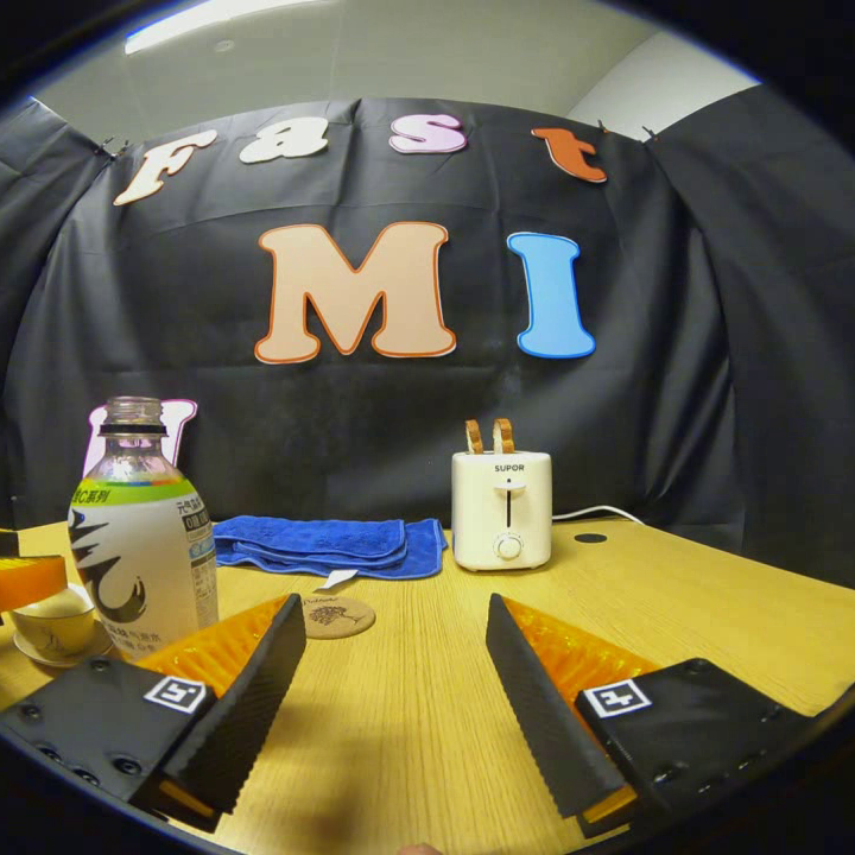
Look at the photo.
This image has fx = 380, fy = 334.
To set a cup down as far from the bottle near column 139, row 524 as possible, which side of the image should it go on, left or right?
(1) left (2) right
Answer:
(2)
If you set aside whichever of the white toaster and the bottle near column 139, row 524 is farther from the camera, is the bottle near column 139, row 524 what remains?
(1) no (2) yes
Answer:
(2)
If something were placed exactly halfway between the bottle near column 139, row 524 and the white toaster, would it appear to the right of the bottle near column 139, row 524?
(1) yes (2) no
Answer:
(1)
